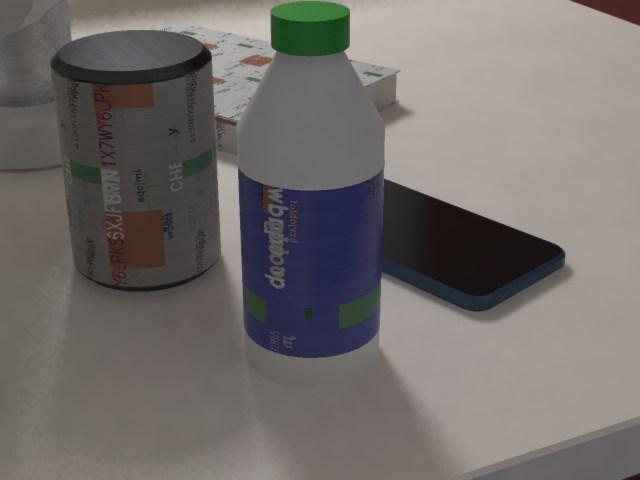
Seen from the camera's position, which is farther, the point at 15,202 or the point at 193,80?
the point at 15,202

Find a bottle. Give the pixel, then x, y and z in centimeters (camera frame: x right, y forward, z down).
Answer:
(311, 206), at (-0.3, 40.8, -1.3)

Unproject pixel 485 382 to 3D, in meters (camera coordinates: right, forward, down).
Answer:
(0.069, 0.449, 0.059)

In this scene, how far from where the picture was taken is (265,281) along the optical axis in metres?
0.43

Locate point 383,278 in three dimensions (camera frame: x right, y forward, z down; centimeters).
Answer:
(3.1, 53.0, 1.9)

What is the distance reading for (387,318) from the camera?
49.5 centimetres

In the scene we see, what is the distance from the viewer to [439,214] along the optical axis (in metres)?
0.58

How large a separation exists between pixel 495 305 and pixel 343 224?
0.394ft

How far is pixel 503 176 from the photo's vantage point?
0.64m

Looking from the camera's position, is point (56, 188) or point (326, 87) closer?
point (326, 87)

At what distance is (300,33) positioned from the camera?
0.39m

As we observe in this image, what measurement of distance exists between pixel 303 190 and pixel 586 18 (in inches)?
24.96

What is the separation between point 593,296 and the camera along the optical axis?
51.3 cm

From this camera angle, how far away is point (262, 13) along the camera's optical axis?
0.98 metres

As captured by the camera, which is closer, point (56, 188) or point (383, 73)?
point (56, 188)

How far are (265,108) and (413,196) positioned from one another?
206 mm

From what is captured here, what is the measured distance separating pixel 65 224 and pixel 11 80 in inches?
4.47

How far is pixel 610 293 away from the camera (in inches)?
20.31
